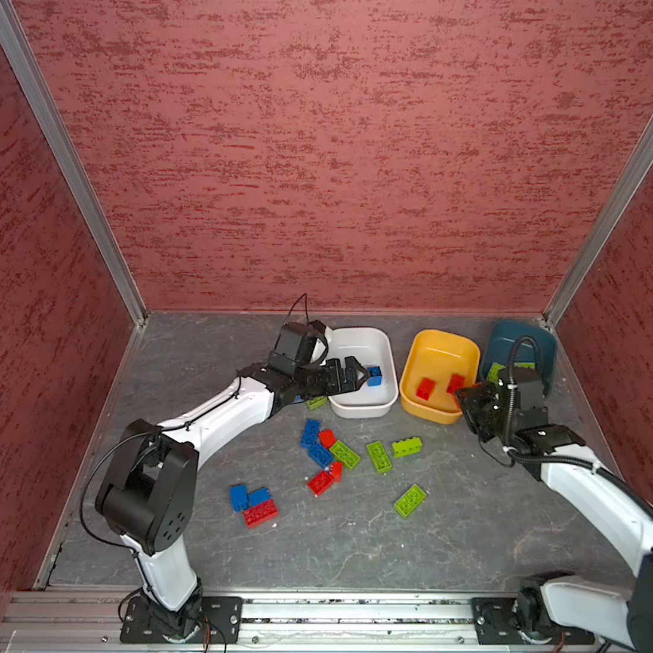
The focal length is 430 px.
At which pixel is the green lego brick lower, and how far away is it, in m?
(409, 502), 0.882 m
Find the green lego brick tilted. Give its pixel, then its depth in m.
(343, 452), 0.945 m
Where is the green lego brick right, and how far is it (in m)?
(413, 445), 0.955 m
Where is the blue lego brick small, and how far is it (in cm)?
(261, 496), 89.1 cm
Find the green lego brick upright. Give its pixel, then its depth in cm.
(377, 452), 95.4 cm
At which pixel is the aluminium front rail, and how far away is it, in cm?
(424, 620), 76.8 cm
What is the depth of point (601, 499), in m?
0.511
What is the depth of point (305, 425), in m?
0.998
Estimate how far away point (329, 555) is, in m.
0.831
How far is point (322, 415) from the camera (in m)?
1.030
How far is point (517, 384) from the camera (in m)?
0.659
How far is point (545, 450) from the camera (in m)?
0.595
